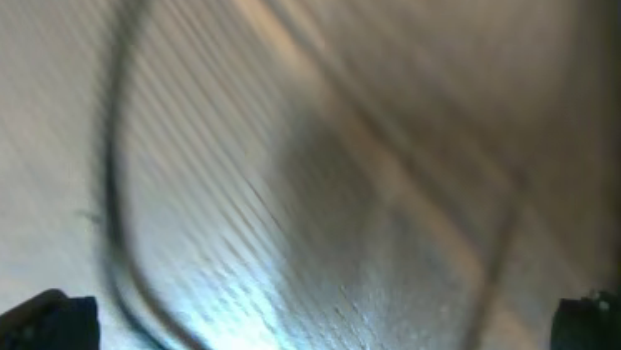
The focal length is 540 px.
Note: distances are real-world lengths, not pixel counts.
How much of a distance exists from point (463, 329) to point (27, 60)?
0.524 feet

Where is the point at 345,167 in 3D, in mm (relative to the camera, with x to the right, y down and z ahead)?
(10, -2, 159)

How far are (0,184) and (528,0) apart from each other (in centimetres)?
17.4

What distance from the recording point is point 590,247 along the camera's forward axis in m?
0.15

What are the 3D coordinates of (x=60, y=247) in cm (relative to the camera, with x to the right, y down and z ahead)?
(-7.8, 2.2, 17.3)

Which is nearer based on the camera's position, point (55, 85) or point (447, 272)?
point (447, 272)

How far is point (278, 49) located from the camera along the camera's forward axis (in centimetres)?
16.4

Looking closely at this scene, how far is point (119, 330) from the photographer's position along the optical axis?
168 mm

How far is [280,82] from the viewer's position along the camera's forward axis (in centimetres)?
16.3

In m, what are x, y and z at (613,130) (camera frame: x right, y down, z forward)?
(0.085, -0.012, 0.147)

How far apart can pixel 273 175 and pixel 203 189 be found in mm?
22

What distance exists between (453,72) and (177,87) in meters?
0.08

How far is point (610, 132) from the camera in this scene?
0.483ft

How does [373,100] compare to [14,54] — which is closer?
[373,100]

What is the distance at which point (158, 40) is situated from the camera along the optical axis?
17.0cm

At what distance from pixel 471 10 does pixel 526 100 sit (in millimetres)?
31

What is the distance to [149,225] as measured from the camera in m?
0.17

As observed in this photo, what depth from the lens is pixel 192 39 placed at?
168mm

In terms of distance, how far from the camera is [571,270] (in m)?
0.15

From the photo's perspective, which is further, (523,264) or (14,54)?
(14,54)
